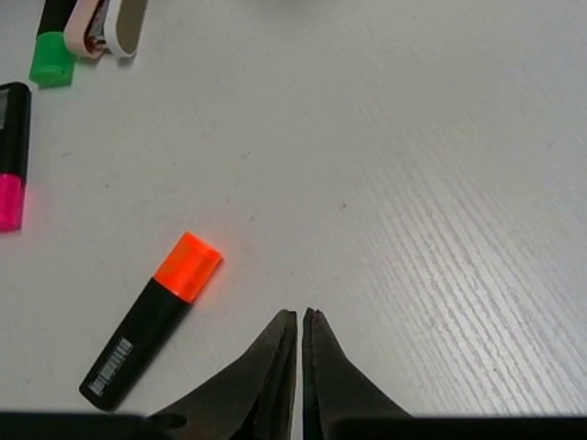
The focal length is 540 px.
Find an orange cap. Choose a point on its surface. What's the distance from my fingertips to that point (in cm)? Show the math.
Where the fingertips would meet: pixel (300, 324), depth ≈ 14.9 cm
Orange cap: pixel (186, 270), depth ≈ 29.6 cm
Ahead = object depth - fingertip depth = 29.6 - 14.9 = 14.7 cm
Right of the fingertips ≈ -6.8 cm
Down from the fingertips ≈ -1.3 cm
Distance = sqrt(ahead^2 + right^2 + down^2) = sqrt(14.7^2 + (-6.8)^2 + (-1.3)^2) = 16.2 cm
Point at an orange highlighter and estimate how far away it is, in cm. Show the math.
Pixel: (166, 298)
Edge pixels: (92, 404), (204, 244)
Span in pixels = sqrt((204 - 92)^2 + (404 - 244)^2) = 195 px
Physical span ≈ 10.4 cm
Depth = focal length * physical span / span in pixels = 540 * 10.4 / 195 = 28.8 cm
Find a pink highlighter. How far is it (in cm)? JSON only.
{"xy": [4, 162], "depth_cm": 34.1}
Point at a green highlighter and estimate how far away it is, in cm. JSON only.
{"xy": [53, 62], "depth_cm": 35.8}
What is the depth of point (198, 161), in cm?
33.2
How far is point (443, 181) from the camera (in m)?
0.298
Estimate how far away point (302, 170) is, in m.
0.316
